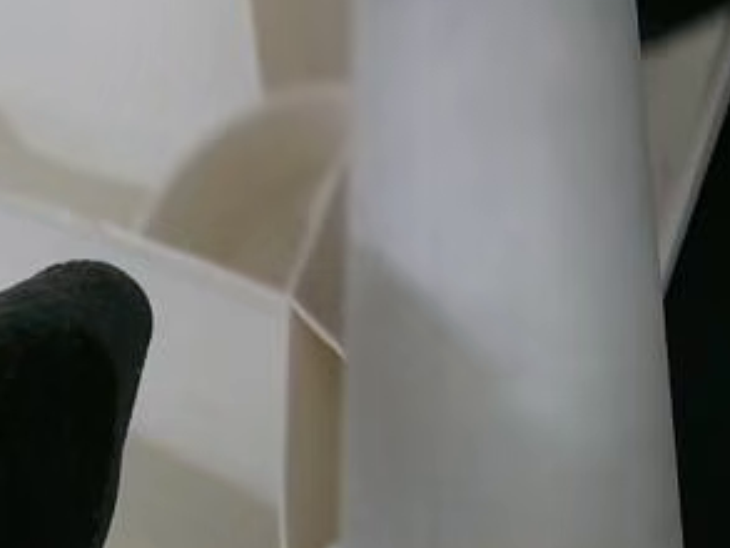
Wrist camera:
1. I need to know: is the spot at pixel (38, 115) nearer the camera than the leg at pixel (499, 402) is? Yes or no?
No
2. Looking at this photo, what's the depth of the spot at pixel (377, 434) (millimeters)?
102 mm
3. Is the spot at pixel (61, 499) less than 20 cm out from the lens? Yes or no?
Yes
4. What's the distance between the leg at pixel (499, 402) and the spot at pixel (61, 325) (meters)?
0.040 m
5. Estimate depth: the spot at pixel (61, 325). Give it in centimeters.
8.5 cm
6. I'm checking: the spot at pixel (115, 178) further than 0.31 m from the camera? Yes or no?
No
